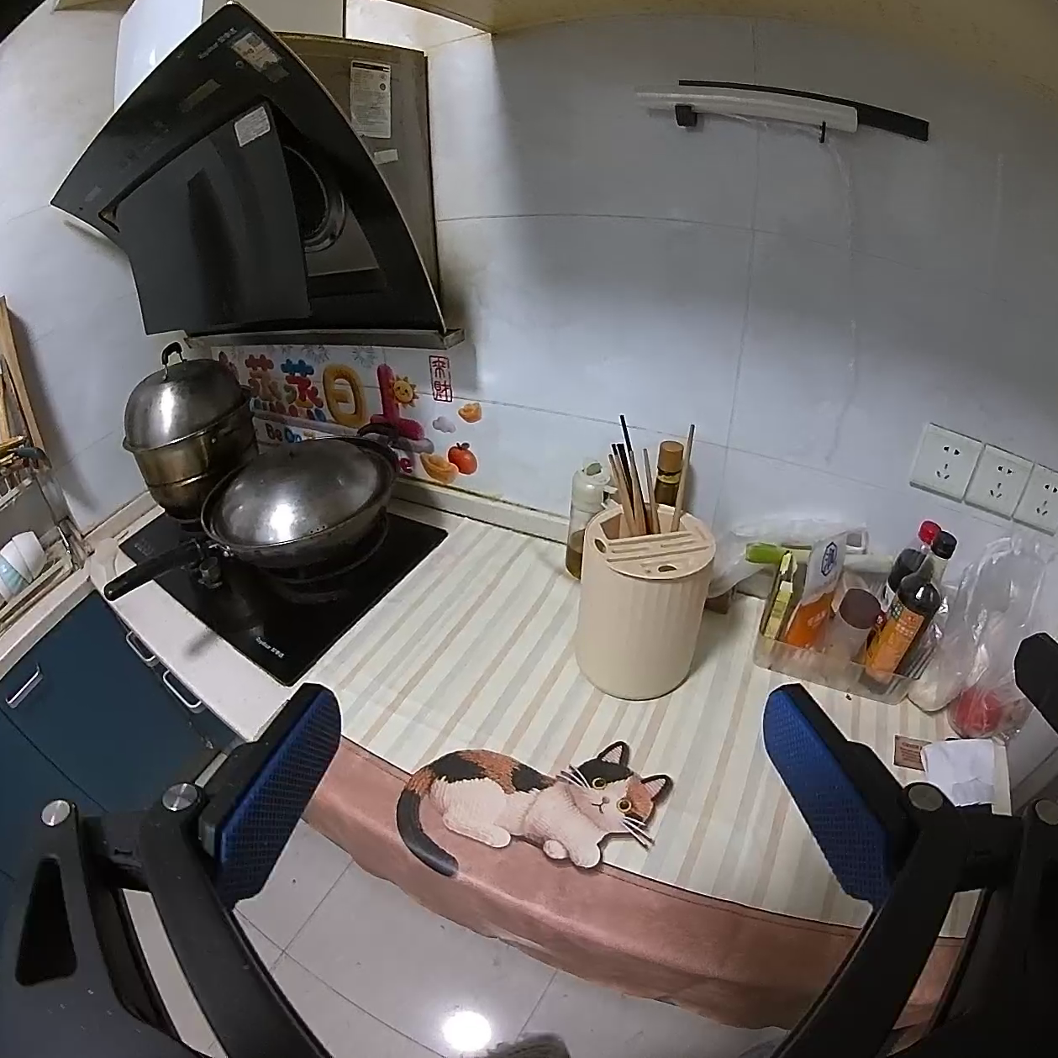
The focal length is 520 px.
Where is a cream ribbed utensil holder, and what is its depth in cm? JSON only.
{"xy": [642, 609], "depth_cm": 52.6}
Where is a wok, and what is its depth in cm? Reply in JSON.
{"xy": [302, 508], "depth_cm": 71.1}
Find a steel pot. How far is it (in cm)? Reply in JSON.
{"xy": [188, 441], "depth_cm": 77.1}
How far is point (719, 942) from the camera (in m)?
0.35
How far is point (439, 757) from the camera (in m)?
0.53
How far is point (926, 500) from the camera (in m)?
0.56
